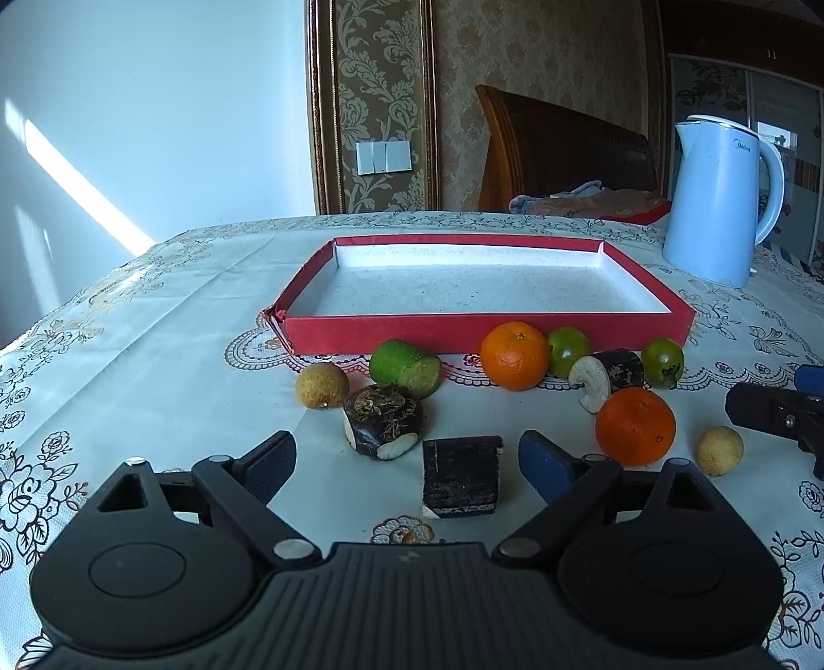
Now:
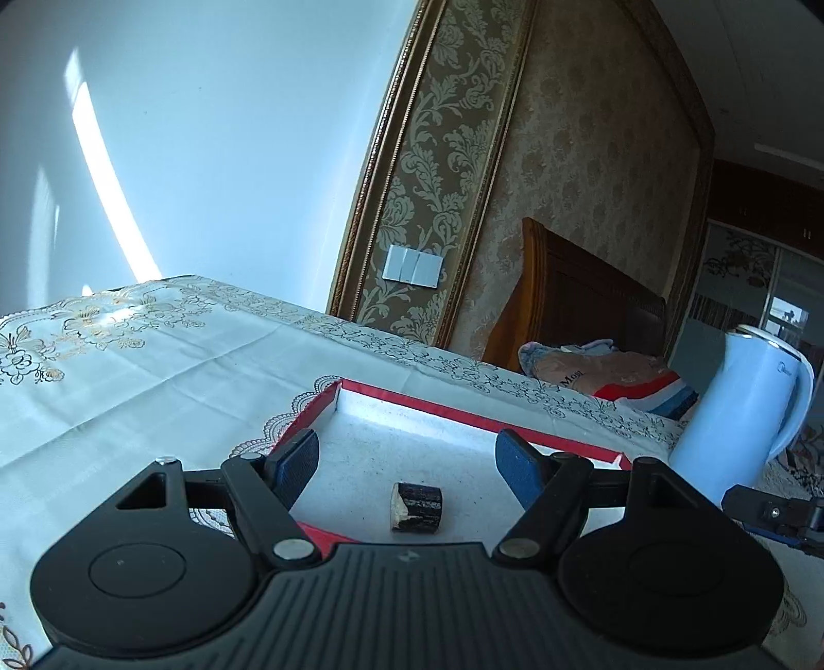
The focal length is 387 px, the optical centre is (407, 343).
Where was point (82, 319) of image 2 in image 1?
[103, 292]
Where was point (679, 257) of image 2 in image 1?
[647, 94]
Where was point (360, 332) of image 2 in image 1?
[349, 217]
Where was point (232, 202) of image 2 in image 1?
[200, 157]
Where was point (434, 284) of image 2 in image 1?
[409, 166]
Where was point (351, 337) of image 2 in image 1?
[342, 223]
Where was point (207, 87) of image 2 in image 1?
[142, 74]
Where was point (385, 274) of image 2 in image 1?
[360, 171]
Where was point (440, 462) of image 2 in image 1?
[436, 277]
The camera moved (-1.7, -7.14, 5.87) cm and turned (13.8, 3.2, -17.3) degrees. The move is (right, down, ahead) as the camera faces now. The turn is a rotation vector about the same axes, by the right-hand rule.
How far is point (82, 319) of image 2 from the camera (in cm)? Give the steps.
Match in image 1: (103, 292)
Lens distortion: too large to triangulate
Estimated depth ≈ 35.8 cm
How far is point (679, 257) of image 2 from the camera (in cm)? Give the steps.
Match in image 1: (647, 94)
Lens distortion: too large to triangulate
Estimated depth ≈ 225.1 cm
